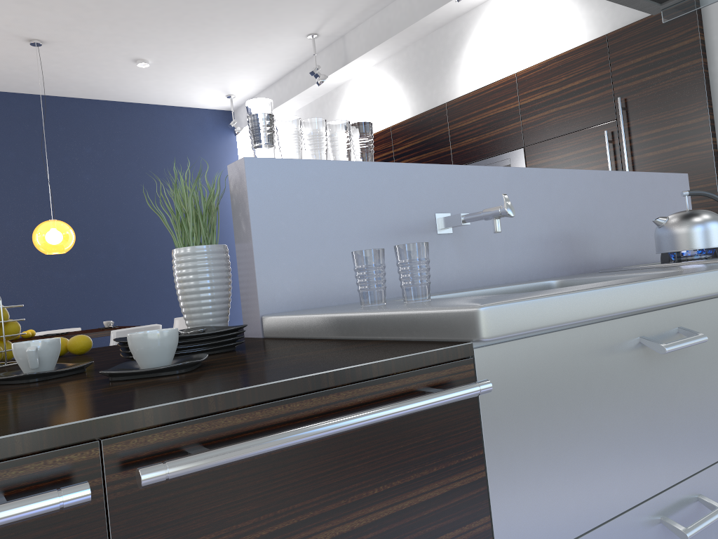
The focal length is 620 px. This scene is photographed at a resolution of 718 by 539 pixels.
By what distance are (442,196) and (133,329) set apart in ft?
11.8

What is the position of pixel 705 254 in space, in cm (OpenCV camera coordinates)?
(112, -5, 202)

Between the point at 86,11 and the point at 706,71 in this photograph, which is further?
the point at 86,11

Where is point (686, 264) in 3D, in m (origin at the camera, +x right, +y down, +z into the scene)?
(1.03, -0.02, 1.95)

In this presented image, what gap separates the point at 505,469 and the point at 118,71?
6826 millimetres

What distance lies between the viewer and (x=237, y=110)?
8470 mm

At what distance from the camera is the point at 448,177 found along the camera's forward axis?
1933 millimetres

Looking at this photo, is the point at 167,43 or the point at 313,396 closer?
the point at 313,396

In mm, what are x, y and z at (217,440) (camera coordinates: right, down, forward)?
(-159, 193, 702)

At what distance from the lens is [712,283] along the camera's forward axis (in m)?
1.36

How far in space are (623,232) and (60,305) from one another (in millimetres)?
6446

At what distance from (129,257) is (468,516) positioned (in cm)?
731

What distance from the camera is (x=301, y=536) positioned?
75 cm

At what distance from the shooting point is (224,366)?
0.98 meters

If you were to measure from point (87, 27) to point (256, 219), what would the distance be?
502 cm

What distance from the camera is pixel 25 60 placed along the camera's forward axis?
6.16 m

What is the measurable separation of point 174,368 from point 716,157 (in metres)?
3.90

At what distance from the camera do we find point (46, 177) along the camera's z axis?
712 cm

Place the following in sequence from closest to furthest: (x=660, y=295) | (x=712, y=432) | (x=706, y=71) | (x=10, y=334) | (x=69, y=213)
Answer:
(x=660, y=295)
(x=712, y=432)
(x=10, y=334)
(x=706, y=71)
(x=69, y=213)

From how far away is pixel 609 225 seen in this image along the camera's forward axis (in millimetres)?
2424

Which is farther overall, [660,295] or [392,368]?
[660,295]

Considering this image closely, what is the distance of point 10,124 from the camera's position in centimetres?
694

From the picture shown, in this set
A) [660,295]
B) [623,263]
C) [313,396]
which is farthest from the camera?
[623,263]
